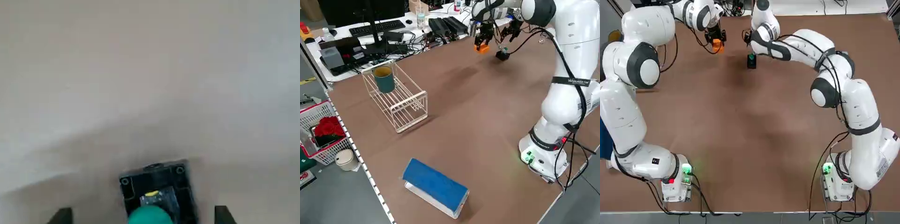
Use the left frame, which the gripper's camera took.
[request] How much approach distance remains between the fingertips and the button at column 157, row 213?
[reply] Moving straight along its axis, the tool tip reaches the level of the button at column 157, row 213 after 1.8 inches.
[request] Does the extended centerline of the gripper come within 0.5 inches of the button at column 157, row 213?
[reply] No
